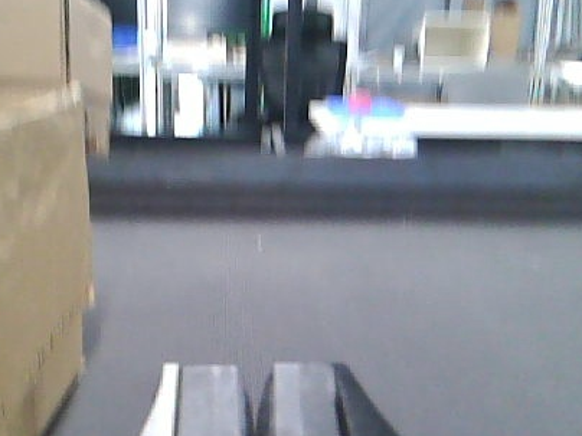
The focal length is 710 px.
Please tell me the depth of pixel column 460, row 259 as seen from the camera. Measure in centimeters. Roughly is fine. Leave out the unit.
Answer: 77
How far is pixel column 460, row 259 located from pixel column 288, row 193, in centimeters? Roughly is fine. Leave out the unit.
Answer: 25
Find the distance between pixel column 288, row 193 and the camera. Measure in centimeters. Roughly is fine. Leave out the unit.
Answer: 92
